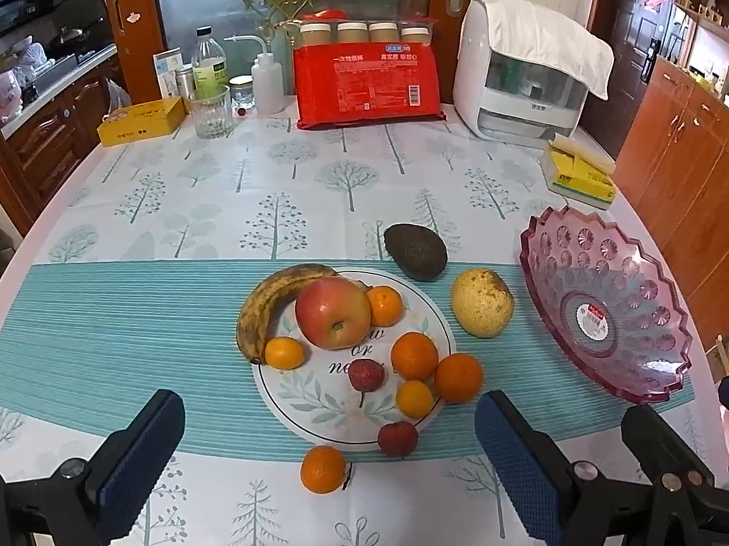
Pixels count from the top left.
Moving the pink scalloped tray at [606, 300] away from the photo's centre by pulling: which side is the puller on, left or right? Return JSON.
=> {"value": "right"}
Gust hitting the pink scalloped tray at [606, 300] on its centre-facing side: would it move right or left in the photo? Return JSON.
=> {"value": "right"}
